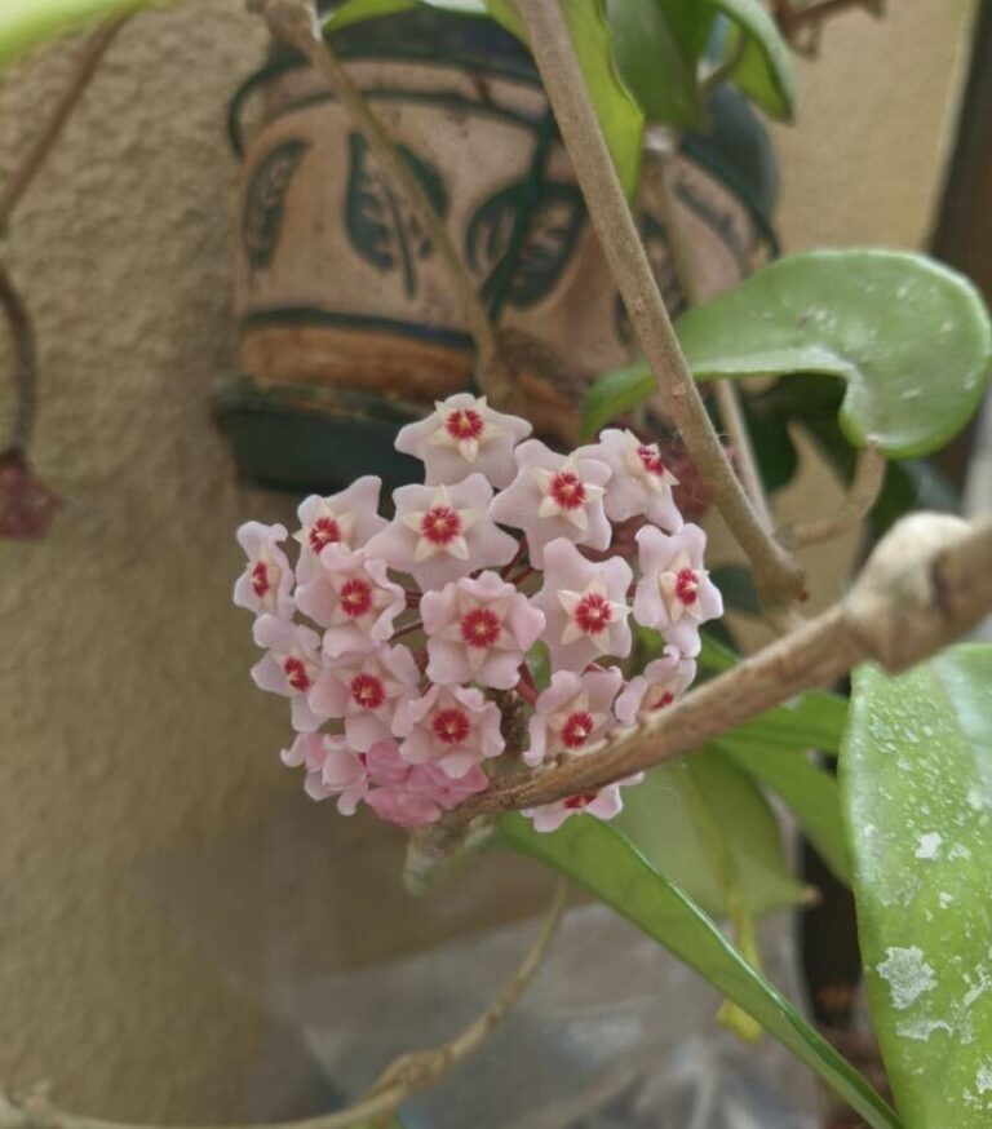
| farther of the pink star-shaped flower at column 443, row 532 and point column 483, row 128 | Point column 483, row 128. |
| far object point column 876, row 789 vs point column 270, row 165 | Point column 270, row 165. |
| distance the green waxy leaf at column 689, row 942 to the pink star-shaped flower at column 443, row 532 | 64 mm. |
